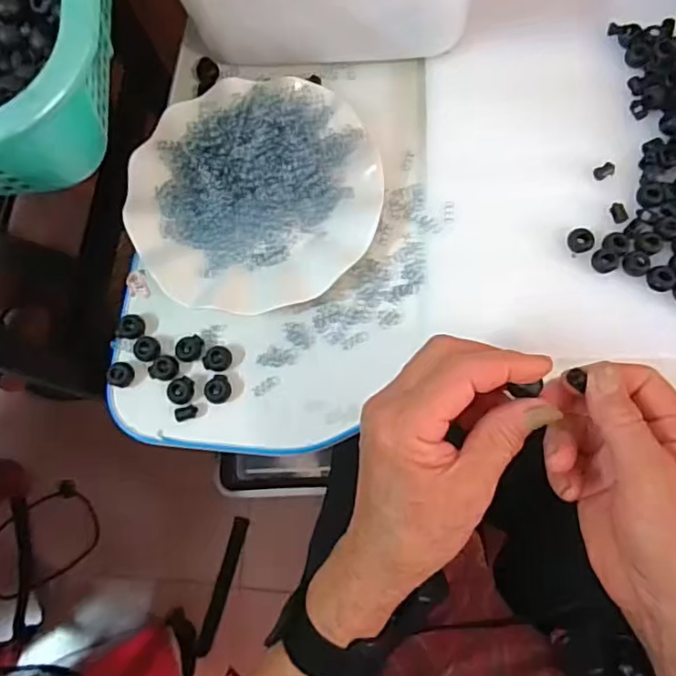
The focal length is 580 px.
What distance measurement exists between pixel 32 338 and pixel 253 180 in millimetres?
286

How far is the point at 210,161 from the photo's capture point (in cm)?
42.0

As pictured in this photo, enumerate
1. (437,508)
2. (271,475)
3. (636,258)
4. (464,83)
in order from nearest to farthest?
(437,508), (636,258), (464,83), (271,475)

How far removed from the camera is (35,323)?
55.9 centimetres

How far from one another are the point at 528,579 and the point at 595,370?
0.975 ft

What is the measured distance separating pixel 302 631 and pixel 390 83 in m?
0.391

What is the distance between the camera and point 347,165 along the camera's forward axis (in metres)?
0.426

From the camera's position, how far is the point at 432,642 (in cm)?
44.0

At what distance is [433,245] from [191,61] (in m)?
0.260

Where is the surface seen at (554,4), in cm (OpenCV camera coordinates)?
(17.8, -27.5, 45.7)

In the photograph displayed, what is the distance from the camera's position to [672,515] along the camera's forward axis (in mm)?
260

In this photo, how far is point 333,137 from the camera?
16.87 inches

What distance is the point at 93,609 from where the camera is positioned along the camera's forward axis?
1060 millimetres

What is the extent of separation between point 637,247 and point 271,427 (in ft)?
0.932

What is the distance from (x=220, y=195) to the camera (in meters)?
0.422

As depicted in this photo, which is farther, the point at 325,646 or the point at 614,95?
the point at 614,95

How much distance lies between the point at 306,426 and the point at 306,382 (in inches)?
1.18

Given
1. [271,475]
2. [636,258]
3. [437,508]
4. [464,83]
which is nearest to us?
[437,508]

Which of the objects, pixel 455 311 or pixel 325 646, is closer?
pixel 325 646

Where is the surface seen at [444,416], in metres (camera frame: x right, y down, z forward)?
(0.050, 0.036, 0.272)

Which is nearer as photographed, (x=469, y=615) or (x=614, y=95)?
(x=614, y=95)

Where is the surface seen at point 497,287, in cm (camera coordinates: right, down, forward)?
(11.7, -3.7, 41.7)

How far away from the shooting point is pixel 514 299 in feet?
1.357
